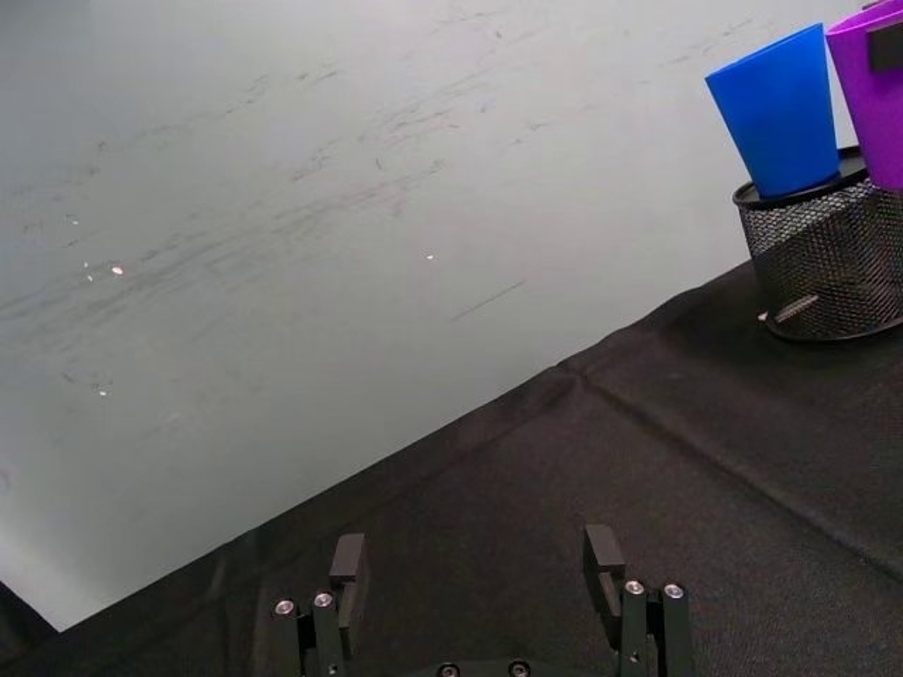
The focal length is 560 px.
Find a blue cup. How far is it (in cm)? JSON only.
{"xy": [772, 95], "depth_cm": 29.7}
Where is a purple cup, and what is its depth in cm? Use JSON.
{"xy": [872, 83], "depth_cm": 26.8}
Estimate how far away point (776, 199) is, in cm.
32.6
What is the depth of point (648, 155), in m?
0.77
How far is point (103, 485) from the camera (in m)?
0.65
